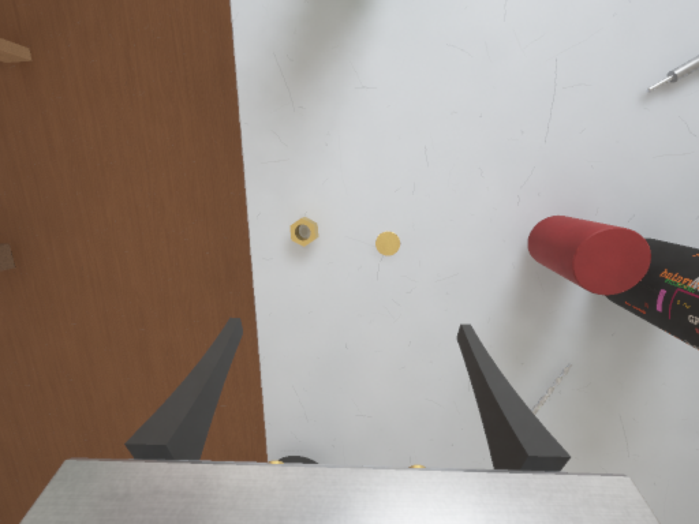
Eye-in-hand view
Which way is the plug at (677, 73) from the fingertips, left or right, and how far in cm? Use signs: + is right. +25.3
How far to the left or right of where the gripper is pointing is the cylinder at (590, 253) in cm? Count right as positive. +16.5
Determine whether the nut at (296, 234) or point (677, 426) is closer to the gripper's fingertip. nut at (296, 234)
Distance of the can at (668, 291) from the gripper fingertips in cm? 23.8
Is the coin at (388, 243) sitting left or right of the fingertips? right
The gripper must shift which way to line up with point (669, 107), left or right? right
Point (680, 213) is on the left or the right of the end effector? right
